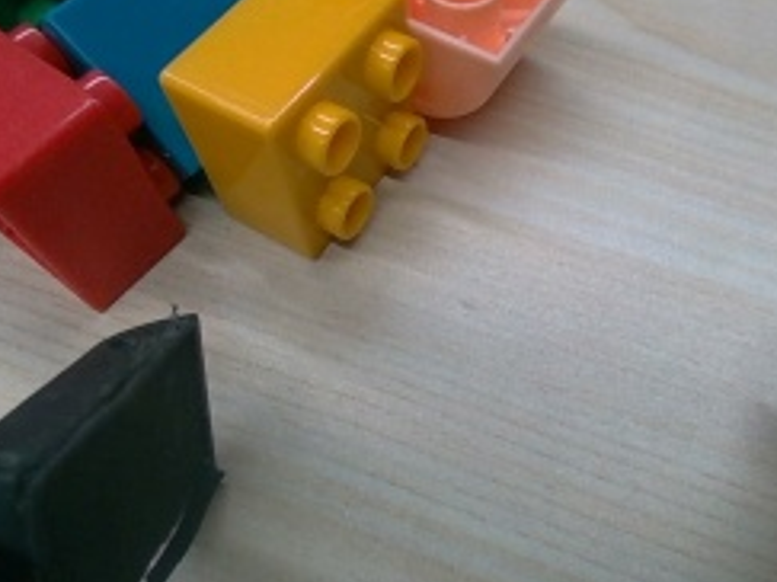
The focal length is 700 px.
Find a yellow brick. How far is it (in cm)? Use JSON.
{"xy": [295, 97], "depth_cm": 8.9}
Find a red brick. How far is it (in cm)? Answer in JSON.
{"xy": [17, 142], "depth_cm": 8.7}
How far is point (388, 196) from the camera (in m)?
0.122
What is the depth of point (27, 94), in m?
0.090
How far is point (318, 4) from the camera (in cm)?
9.7
